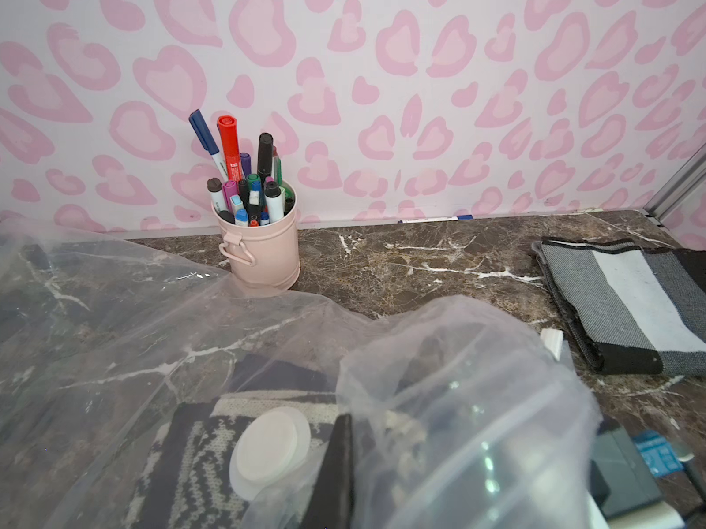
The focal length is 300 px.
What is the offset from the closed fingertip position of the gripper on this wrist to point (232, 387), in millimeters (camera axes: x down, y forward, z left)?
(72, 217, 128)

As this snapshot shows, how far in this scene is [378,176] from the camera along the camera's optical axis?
0.478m

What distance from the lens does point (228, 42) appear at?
324 millimetres

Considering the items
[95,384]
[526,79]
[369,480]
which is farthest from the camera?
[526,79]

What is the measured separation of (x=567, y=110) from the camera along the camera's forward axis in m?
0.457

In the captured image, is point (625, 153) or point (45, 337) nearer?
point (45, 337)

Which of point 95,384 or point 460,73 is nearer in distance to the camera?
point 95,384

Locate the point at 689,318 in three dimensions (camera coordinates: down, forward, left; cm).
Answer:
(6.9, 40.8, -46.5)

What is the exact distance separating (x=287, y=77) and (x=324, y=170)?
0.419ft

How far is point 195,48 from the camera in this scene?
0.322m

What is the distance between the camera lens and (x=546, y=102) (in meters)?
0.443

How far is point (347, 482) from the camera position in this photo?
68mm

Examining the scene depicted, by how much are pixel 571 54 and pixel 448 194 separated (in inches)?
9.21

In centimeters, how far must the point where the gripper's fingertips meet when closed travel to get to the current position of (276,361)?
26.0

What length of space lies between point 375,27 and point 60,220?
501 mm

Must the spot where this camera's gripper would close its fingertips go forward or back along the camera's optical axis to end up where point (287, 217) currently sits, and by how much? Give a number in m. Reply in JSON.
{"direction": "forward", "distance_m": 0.223}

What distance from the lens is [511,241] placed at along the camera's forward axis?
50.9 cm

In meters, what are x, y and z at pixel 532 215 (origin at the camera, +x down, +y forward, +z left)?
(-0.092, 0.590, -0.358)

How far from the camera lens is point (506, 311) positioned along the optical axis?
41.4 cm

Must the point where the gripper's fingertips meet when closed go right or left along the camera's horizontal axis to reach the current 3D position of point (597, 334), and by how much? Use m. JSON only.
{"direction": "right", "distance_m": 0.311}

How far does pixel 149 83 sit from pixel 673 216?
3.175 ft

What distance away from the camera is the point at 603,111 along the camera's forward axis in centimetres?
47.0

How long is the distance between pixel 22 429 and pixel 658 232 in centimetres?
96.4

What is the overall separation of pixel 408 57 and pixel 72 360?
1.655ft

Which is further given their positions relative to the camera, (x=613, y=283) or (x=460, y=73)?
(x=613, y=283)

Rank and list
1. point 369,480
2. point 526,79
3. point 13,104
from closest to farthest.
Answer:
point 369,480, point 13,104, point 526,79

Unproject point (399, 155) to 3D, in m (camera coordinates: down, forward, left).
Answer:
(-0.159, 0.459, -0.071)
